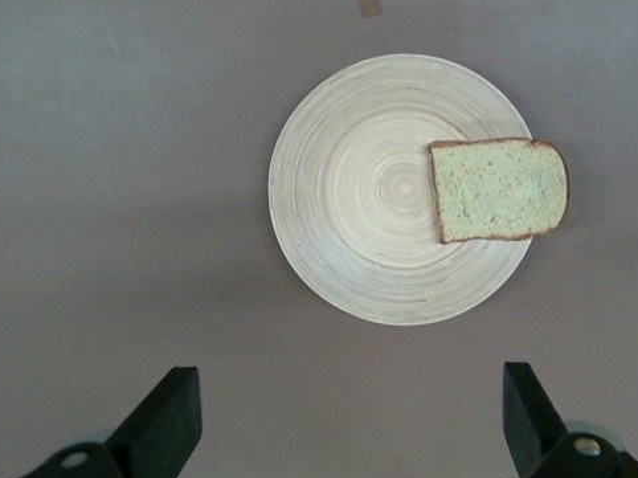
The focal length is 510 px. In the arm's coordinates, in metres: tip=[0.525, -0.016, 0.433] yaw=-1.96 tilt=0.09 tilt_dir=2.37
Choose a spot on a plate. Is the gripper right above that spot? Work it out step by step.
Plate: pixel (351, 201)
Spot straight below the gripper: (390, 169)
Error right in the picture ~ -0.045 m
Error up in the picture ~ -0.037 m
Picture right, in the arm's axes = (cos(yaw), sin(yaw)) = (cos(-1.96), sin(-1.96)) = (-0.379, -0.925)
Picture up, in the arm's axes = (-sin(yaw), cos(yaw)) = (0.925, -0.379)
Move = error right * picture right + error up * picture up = -0.045 * (-0.379, -0.925) + (-0.037) * (0.925, -0.379) = (-0.017, 0.056) m
Target = tip + move = (0.525, -0.016) + (-0.017, 0.056) = (0.508, 0.040) m
Distance to move = sqrt((-0.017)**2 + 0.056**2) = 0.059 m
Lined up (within 0.02 m)? 0.059 >= 0.02, so no
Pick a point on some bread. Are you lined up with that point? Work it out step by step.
Bread: pixel (502, 188)
Spot straight below the gripper: (390, 169)
Error right in the picture ~ 0.120 m
Error up in the picture ~ -0.016 m
Picture right, in the arm's axes = (cos(yaw), sin(yaw)) = (cos(-1.96), sin(-1.96)) = (-0.379, -0.925)
Picture up, in the arm's axes = (-sin(yaw), cos(yaw)) = (0.925, -0.379)
Move = error right * picture right + error up * picture up = 0.120 * (-0.379, -0.925) + (-0.016) * (0.925, -0.379) = (-0.060, -0.105) m
Target = tip + move = (0.525, -0.016) + (-0.060, -0.105) = (0.465, -0.121) m
Distance to move = sqrt((-0.060)**2 + (-0.105)**2) = 0.121 m
Lined up (within 0.02 m)? 0.121 >= 0.02, so no
